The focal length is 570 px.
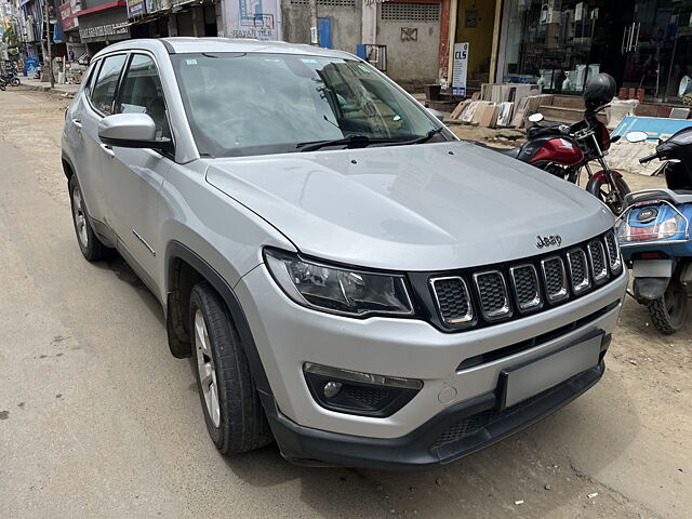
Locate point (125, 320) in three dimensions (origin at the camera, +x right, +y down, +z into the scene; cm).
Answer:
(-150, 42, 387)

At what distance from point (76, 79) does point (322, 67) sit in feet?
136

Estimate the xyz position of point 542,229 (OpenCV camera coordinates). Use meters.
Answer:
(0.74, -0.11, 2.13)

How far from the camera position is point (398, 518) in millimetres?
2203

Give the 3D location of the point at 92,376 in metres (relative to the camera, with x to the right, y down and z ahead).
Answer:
(-1.43, 0.66, 3.19)

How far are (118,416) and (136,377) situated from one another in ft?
1.21

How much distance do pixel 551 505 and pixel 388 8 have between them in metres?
22.4

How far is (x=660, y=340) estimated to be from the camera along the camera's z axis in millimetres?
3648

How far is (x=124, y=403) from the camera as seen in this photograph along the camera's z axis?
2.95 meters

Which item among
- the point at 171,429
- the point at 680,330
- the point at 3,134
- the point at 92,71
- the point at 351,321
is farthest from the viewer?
the point at 3,134

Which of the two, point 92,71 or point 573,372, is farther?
point 92,71

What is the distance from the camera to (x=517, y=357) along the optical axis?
6.51 feet

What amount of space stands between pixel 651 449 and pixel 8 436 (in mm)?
3013

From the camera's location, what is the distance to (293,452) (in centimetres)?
200

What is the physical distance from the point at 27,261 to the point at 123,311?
5.41 ft

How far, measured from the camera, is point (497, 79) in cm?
1441

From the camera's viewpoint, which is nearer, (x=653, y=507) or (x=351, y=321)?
(x=351, y=321)

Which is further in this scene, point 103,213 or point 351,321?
point 103,213

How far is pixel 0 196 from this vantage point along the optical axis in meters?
7.42

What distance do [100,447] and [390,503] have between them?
4.46 feet

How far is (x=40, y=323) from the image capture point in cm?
383

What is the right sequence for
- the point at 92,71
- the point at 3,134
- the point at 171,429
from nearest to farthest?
the point at 171,429, the point at 92,71, the point at 3,134

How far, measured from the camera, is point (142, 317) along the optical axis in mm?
3916
